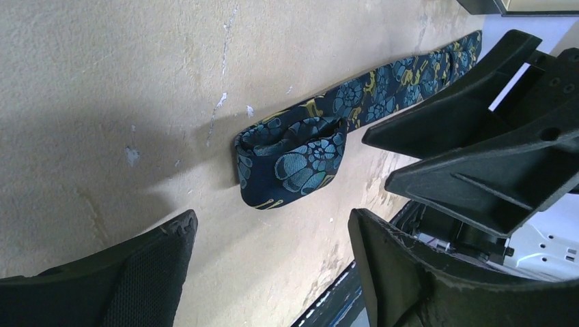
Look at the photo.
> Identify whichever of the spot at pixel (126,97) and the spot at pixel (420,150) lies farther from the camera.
the spot at pixel (420,150)
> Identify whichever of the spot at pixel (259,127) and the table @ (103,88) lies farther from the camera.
the spot at pixel (259,127)
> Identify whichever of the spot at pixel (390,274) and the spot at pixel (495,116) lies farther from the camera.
the spot at pixel (495,116)
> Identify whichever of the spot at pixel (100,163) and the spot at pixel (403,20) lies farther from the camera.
the spot at pixel (403,20)
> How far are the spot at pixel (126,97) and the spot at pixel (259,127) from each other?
0.074 metres
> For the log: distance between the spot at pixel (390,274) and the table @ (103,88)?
0.130 metres
